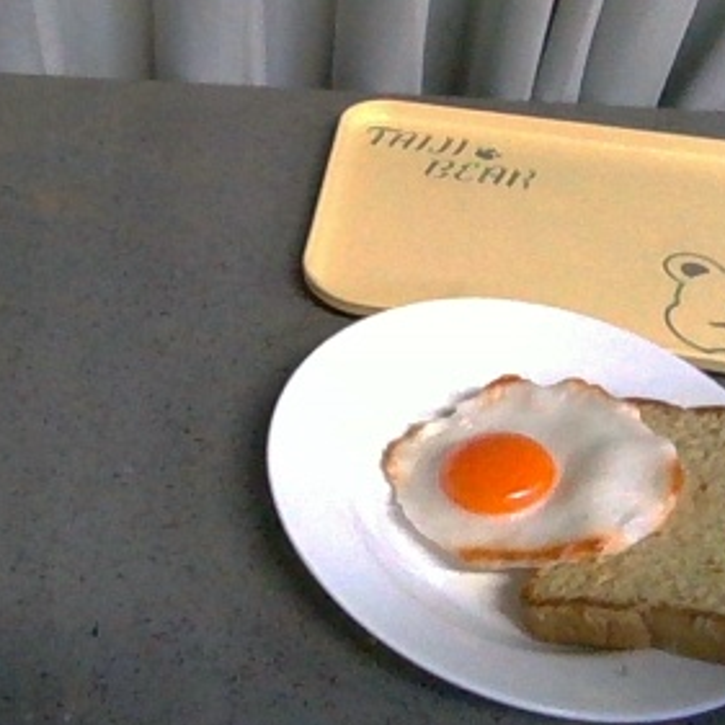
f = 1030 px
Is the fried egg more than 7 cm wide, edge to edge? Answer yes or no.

Yes.

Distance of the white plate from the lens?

Approx. 40.0 cm.

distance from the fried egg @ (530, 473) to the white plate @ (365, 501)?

Approx. 6.3 cm.

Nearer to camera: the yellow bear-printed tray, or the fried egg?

The fried egg.

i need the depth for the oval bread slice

Approx. 33.8 cm.

